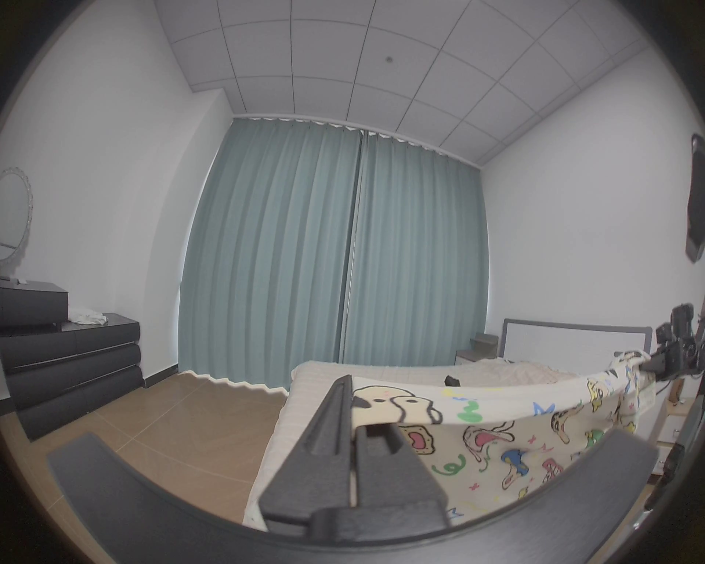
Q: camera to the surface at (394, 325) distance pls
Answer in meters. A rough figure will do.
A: 1.78 m
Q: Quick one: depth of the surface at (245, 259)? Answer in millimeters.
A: 1591 mm
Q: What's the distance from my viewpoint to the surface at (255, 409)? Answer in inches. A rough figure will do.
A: 48 in
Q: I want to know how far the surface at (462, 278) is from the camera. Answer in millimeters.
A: 1953 mm
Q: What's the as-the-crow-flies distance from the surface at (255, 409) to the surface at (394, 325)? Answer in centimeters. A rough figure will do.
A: 142 cm
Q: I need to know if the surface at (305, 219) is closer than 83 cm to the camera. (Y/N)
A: N
